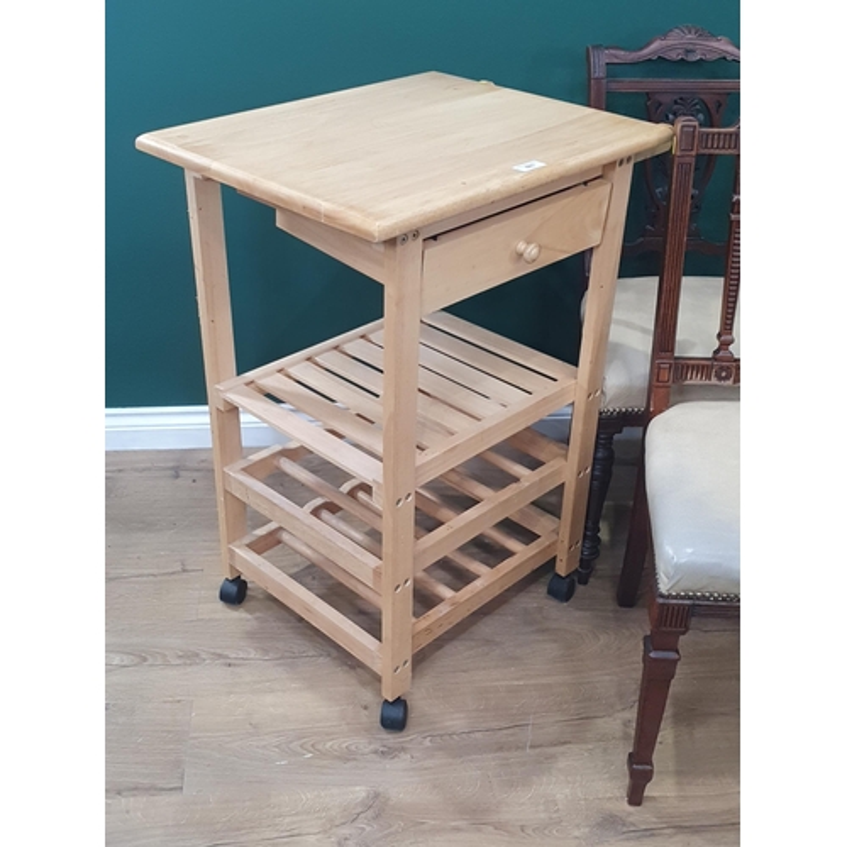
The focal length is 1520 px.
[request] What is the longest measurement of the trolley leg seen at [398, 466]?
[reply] 2.3 feet
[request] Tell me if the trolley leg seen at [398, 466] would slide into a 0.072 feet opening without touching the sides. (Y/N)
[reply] N
